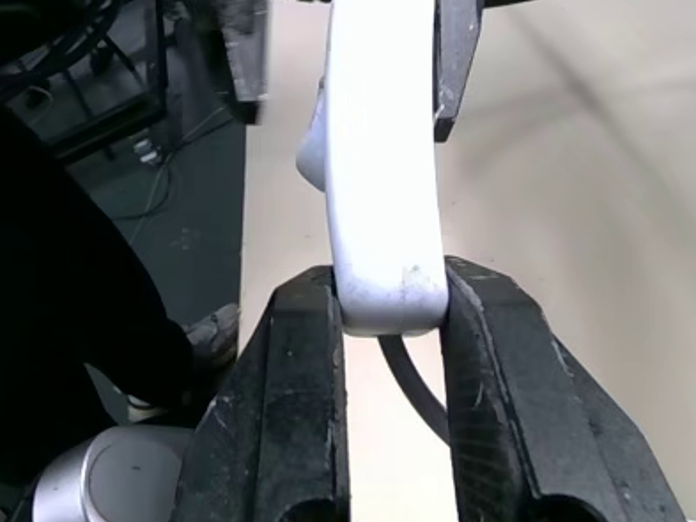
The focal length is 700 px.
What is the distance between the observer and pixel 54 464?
38.0 centimetres

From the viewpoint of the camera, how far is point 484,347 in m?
0.075

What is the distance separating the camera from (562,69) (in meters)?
0.292

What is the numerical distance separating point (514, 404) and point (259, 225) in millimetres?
246

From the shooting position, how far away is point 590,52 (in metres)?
0.292

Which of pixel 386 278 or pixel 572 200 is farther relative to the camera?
pixel 572 200

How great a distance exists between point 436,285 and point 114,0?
276 mm

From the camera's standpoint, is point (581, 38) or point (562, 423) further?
point (581, 38)

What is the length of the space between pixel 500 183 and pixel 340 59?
0.186 meters

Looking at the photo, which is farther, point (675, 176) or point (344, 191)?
point (675, 176)

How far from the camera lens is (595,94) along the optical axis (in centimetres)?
27.8

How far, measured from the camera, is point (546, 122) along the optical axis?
0.917ft

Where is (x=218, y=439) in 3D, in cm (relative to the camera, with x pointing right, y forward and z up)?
(-1.2, 6.6, -1.7)

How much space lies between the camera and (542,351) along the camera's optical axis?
7.4cm

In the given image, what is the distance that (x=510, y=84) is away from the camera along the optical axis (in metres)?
0.299

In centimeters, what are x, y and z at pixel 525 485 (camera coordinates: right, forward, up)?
(1.5, 6.3, -2.0)

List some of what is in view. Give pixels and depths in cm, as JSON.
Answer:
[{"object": "small white oblong switch", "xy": [381, 115], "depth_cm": 9.0}]
